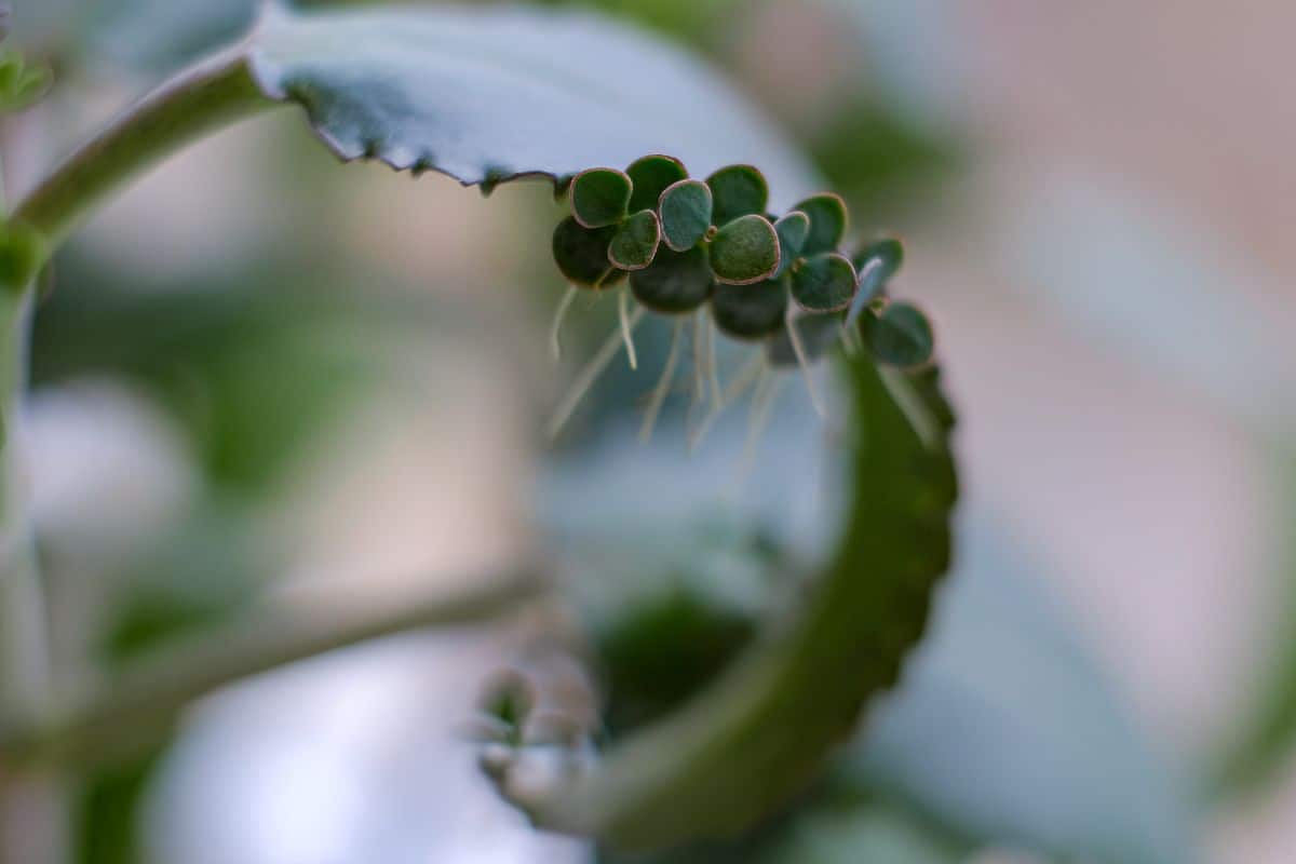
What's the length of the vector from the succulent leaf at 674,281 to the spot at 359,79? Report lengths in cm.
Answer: 3.5 cm
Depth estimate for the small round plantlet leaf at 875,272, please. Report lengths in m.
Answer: 0.151 m
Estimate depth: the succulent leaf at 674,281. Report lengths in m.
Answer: 0.151 m
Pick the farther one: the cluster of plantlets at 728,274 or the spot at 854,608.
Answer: the spot at 854,608
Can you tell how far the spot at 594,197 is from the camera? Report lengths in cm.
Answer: 14.5 cm
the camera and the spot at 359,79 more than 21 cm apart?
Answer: no
